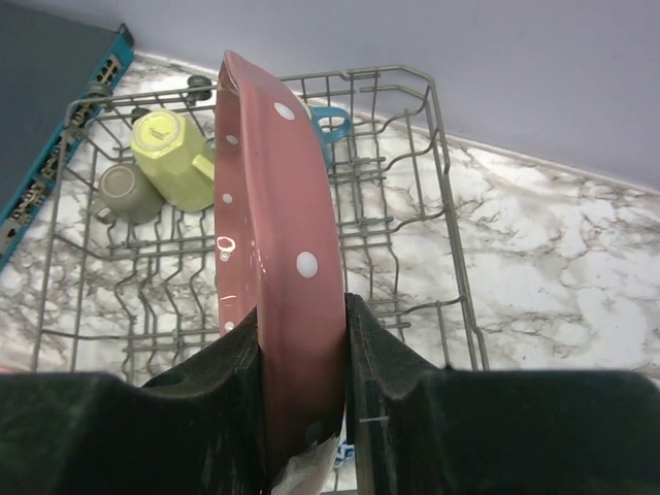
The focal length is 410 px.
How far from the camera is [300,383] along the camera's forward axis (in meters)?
0.101

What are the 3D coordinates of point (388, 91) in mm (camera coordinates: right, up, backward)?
(70, 203, -514)

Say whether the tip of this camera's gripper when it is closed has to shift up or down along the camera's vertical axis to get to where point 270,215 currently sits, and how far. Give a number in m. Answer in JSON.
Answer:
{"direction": "up", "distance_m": 0.028}

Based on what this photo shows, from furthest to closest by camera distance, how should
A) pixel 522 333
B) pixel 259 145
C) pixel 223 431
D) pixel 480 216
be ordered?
1. pixel 480 216
2. pixel 522 333
3. pixel 259 145
4. pixel 223 431

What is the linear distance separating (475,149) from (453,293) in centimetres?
20.3

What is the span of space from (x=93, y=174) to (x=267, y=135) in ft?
1.766

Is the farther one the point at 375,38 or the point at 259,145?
the point at 375,38

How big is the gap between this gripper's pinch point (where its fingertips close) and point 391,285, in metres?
0.347

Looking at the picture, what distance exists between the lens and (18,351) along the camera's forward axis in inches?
18.77

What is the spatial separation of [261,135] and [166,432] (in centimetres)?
7.8

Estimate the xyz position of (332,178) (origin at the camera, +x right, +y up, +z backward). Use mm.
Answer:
(-1, 94, -529)

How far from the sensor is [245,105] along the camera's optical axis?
10.8 centimetres

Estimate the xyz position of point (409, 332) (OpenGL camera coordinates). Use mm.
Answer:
(89, -95, -469)

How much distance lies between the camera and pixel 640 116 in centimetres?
42.9

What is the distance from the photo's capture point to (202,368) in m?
0.082

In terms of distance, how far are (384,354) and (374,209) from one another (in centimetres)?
43.6

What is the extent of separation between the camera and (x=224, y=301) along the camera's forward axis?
0.864ft

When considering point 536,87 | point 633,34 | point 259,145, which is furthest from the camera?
point 536,87

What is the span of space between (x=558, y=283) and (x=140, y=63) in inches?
25.96

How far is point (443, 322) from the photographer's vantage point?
18.60 inches

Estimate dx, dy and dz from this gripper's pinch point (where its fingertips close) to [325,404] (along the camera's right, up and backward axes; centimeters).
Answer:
(0.4, -2.1, 4.4)

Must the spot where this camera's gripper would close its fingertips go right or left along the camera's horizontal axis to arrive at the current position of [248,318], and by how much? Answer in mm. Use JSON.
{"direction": "left", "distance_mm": 19}

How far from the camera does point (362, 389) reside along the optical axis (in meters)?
0.071

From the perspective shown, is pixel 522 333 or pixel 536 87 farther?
pixel 522 333

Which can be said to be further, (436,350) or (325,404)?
(436,350)

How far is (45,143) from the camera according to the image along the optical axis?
0.511 metres

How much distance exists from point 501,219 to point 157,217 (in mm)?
442
